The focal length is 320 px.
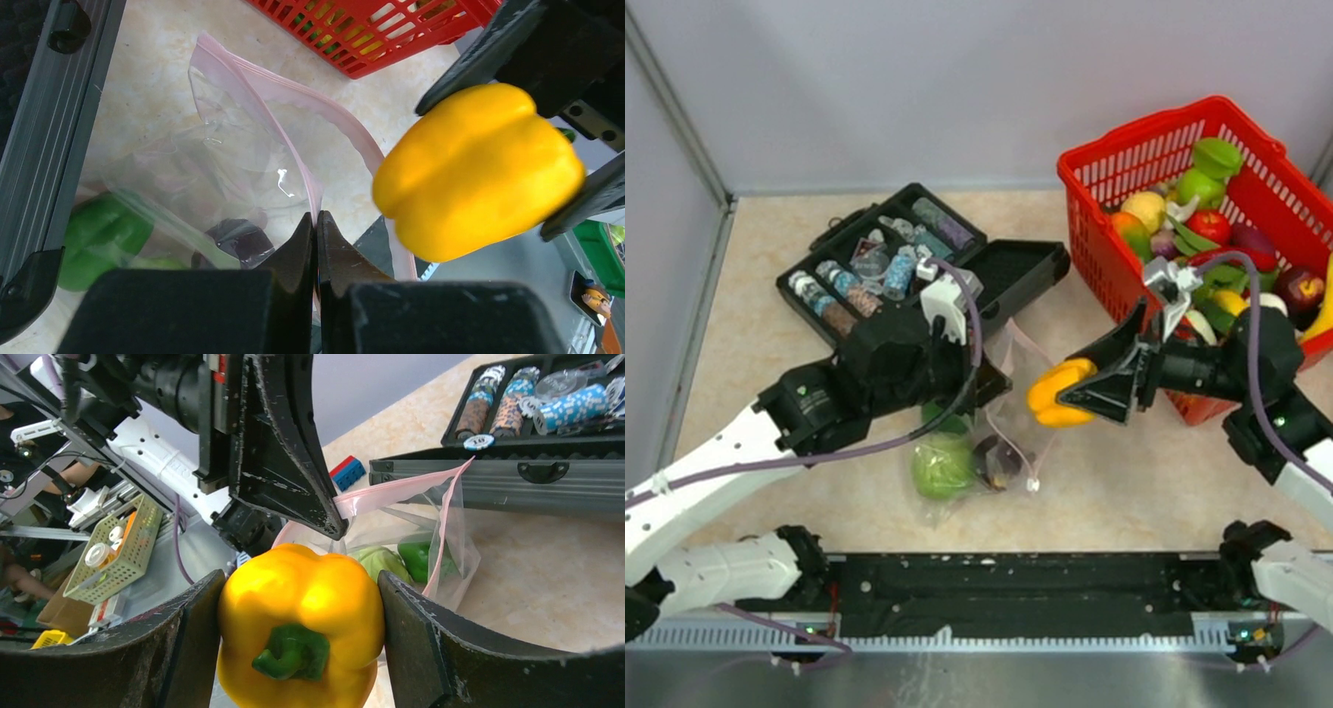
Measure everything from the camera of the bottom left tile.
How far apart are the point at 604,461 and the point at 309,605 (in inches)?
9.95

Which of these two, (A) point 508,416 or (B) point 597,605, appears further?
(A) point 508,416

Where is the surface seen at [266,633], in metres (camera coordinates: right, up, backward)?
(-0.018, -0.039, -0.122)

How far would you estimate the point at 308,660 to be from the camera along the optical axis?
12.2 cm

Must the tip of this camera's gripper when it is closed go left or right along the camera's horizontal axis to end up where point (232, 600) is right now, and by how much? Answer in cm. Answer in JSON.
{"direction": "left", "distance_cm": 2.7}

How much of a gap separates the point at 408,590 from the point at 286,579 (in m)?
0.05

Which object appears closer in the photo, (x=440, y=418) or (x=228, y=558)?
(x=440, y=418)

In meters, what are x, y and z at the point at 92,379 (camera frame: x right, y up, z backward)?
(-0.173, 0.120, -0.247)

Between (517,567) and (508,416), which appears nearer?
(517,567)

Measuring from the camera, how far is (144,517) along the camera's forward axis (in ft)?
3.04

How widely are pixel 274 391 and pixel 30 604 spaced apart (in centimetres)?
353.1

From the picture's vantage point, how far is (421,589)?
1.356 ft

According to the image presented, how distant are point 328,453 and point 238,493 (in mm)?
555

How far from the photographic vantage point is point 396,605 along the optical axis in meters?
0.12

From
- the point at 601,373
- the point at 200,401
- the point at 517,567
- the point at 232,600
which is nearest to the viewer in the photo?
the point at 232,600

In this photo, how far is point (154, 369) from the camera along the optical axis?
221 mm

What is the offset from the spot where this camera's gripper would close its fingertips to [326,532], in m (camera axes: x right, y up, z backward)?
(0.013, 0.021, -0.073)

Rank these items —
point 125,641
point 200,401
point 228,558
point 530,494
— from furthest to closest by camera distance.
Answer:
1. point 228,558
2. point 530,494
3. point 200,401
4. point 125,641

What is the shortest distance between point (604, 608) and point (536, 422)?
25.6cm

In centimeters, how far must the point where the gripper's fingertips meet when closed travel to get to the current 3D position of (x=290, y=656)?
4.0

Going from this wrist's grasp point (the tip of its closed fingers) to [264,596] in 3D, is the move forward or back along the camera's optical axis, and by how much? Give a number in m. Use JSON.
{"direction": "back", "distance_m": 0.029}

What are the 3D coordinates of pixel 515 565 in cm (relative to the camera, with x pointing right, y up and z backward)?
(25.3, -4.0, -39.4)

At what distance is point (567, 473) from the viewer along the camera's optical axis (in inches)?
9.45

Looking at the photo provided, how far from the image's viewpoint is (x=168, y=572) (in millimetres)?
786

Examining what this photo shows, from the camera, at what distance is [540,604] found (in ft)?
1.17

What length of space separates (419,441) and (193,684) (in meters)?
0.61

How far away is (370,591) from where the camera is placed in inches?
5.03
